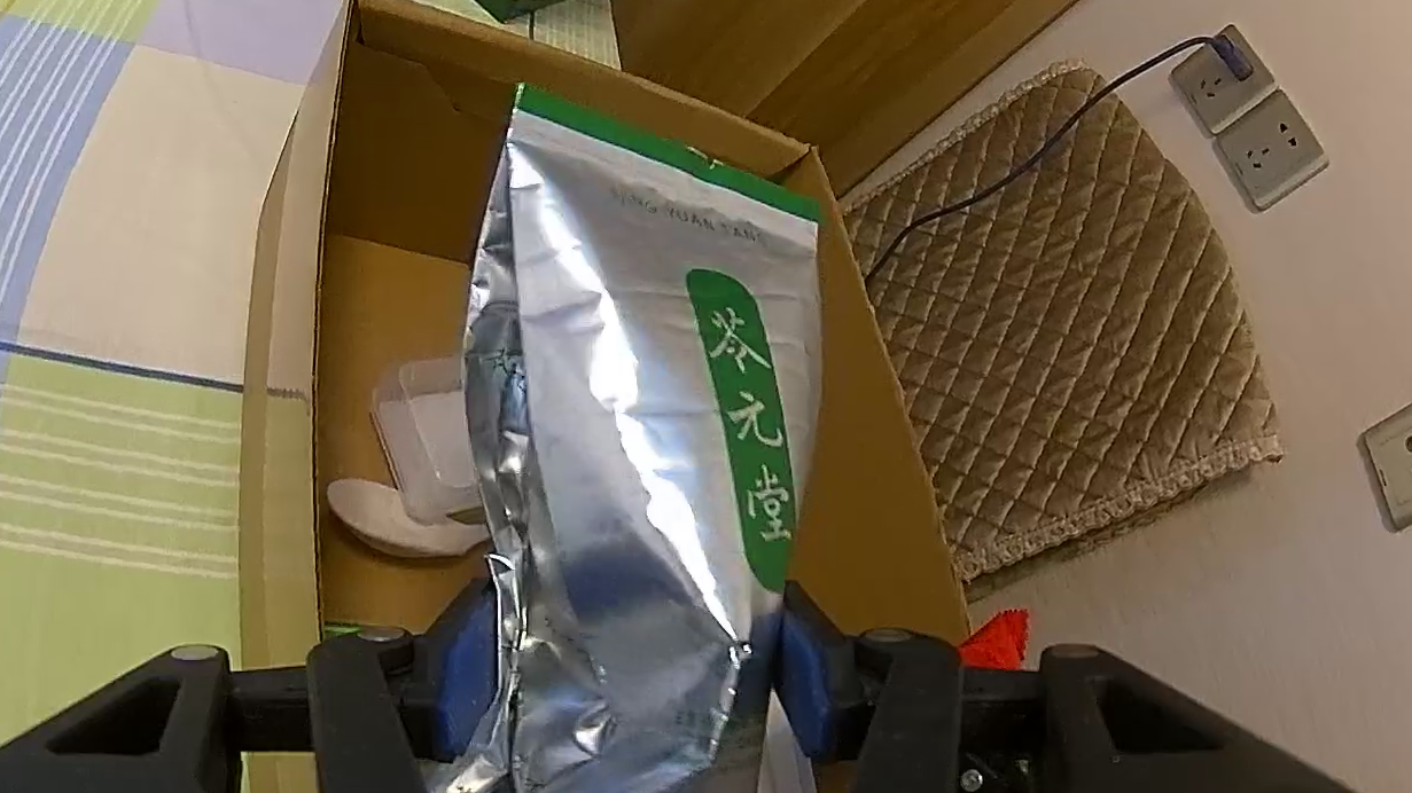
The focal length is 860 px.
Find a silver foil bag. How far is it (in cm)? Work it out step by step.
Pixel: (645, 289)
Edges: (475, 459), (804, 483)
Apparent size = √((804 - 475)² + (483 - 459)²) = 330 px
True size ≈ 5.5 cm
Distance from the camera = focal length × true size / apparent size = 860 × 5.5 / 330 = 14.3 cm
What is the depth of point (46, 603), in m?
0.226
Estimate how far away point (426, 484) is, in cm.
31.8
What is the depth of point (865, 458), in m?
0.319
